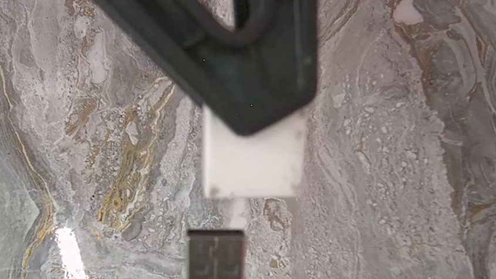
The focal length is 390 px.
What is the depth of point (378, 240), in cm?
24.6
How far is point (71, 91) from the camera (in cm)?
29.1
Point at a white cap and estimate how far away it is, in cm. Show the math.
Location: (252, 161)
Opposite edges: (202, 153), (304, 153)
Span in the image = 304 - 202 = 102 px
Real span: about 1.8 cm
Depth = focal length * real span / span in the image = 390 * 1.8 / 102 = 6.9 cm
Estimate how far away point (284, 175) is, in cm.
7.0
